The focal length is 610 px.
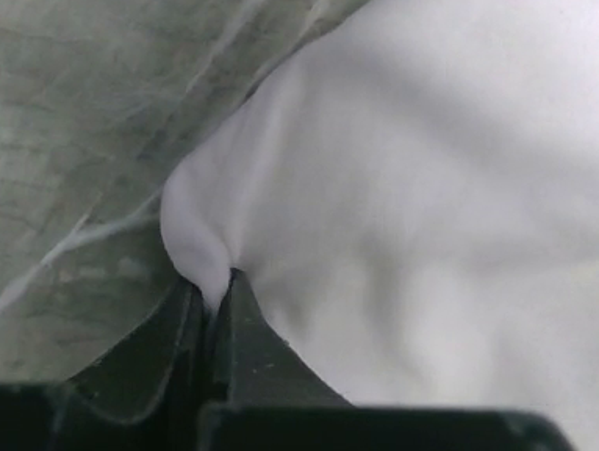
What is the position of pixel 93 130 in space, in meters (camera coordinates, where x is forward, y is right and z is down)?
(0.129, -0.045, -0.021)

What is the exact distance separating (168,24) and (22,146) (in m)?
0.040

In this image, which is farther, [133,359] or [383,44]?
[383,44]

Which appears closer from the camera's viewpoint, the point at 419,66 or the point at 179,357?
the point at 179,357

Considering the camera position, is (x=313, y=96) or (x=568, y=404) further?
(x=568, y=404)

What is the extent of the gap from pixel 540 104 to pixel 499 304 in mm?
52

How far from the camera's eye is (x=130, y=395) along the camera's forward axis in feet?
0.241

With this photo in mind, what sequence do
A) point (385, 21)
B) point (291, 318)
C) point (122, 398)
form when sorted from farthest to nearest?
point (291, 318), point (385, 21), point (122, 398)

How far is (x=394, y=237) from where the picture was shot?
14.7 cm

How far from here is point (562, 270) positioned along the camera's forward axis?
159 millimetres

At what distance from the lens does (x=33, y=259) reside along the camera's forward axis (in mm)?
135

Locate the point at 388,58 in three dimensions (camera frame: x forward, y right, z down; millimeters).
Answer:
(132, 19, -36)

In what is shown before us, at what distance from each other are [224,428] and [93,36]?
0.109m

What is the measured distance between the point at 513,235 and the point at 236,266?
0.066 m

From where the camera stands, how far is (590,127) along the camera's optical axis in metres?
0.138

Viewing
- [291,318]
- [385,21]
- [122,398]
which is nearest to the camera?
[122,398]

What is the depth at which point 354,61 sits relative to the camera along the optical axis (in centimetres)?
13.4

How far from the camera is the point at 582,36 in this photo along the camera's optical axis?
5.17 inches

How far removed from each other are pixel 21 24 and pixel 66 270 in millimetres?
55

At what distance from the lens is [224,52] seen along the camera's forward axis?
13.4 centimetres

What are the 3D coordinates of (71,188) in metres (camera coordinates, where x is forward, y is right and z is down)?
(0.132, -0.051, -0.008)

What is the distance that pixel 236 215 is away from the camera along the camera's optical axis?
142mm
